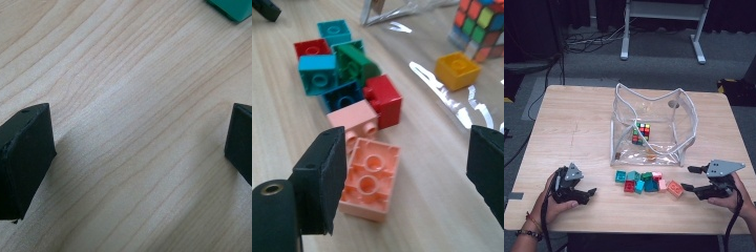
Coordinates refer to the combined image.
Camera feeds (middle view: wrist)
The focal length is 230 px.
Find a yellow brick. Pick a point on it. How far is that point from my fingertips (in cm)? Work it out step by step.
Where the fingertips would meet: pixel (406, 139), depth ≈ 11.2 cm
Yellow brick: pixel (457, 68), depth ≈ 22.3 cm
Ahead = object depth − fingertip depth = 22.3 − 11.2 = 11.1 cm
Right of the fingertips ≈ 5.9 cm
Down from the fingertips ≈ -6.2 cm
Distance = √(ahead² + right² + down²) = √(11.1² + 5.9² + (-6.2)²) = 14.0 cm
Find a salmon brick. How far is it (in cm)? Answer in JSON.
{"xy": [371, 177], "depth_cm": 14.6}
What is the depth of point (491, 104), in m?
0.224
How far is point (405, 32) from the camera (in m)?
0.292
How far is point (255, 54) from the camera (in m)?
0.250
